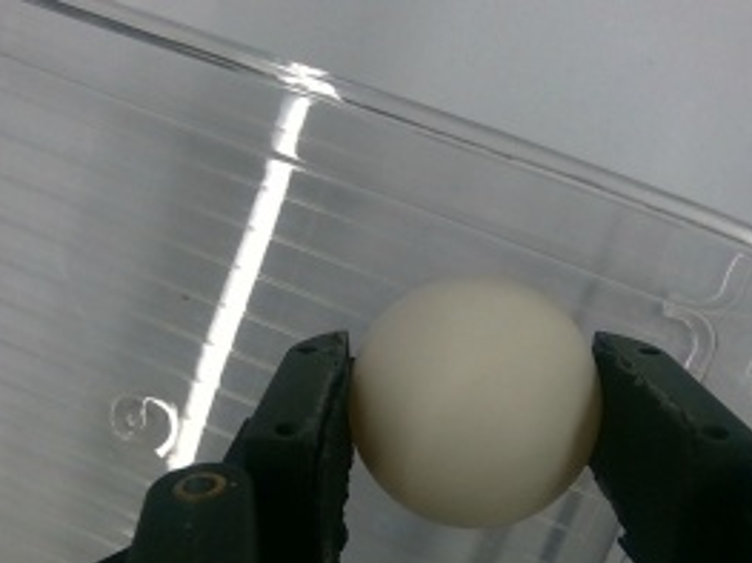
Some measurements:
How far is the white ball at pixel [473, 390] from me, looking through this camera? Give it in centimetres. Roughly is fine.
8 cm
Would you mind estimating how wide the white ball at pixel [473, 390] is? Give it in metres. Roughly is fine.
0.03 m
